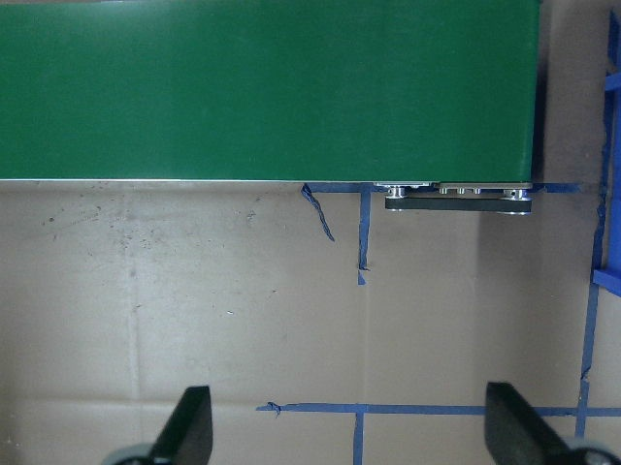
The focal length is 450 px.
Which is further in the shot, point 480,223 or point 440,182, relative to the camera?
point 480,223

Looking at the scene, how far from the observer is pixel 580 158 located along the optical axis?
0.448 metres

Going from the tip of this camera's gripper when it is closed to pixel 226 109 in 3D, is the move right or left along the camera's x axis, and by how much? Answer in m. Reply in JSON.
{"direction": "left", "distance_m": 0.085}

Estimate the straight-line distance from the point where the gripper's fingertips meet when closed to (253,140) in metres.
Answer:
0.273

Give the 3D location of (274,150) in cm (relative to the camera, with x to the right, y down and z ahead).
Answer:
(-3.3, -7.1, 38.9)

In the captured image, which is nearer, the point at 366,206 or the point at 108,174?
the point at 108,174

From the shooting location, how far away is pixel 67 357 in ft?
1.627

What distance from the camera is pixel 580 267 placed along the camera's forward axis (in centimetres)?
46.3

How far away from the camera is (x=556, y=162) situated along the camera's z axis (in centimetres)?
45.0

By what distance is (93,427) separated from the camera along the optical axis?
506 millimetres

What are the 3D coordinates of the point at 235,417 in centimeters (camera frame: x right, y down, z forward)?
(-8.5, 20.4, 49.8)

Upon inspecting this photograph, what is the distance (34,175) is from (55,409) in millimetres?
275

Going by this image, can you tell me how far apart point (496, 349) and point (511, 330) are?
25mm

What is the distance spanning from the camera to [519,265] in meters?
0.465

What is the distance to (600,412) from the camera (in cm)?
48.2

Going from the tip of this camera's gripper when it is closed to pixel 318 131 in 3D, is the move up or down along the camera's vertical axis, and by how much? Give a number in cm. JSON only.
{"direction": "up", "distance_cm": 14.4}

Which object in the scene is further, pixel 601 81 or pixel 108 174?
pixel 601 81

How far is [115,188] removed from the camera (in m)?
0.469

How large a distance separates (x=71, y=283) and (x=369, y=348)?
32.7 cm

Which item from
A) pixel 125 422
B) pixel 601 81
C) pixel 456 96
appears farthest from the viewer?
pixel 125 422

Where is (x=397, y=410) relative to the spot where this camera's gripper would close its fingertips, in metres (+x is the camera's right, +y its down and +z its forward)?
(0.080, 0.136, 0.330)

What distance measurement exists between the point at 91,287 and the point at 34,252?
0.071 meters

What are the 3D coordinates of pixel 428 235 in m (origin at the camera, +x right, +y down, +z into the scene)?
(0.119, 0.003, 0.464)

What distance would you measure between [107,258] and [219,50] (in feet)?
0.816

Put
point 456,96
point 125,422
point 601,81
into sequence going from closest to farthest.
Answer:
point 456,96 → point 601,81 → point 125,422

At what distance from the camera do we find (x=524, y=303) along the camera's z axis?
470 mm

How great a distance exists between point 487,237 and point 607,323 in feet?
0.516
